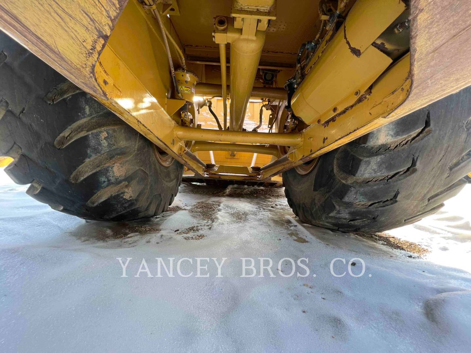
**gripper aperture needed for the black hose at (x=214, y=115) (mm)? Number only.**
32

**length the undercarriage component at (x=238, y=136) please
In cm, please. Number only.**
80.2

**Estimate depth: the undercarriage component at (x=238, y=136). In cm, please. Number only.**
163.8

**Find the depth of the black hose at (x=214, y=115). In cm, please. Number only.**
253.8

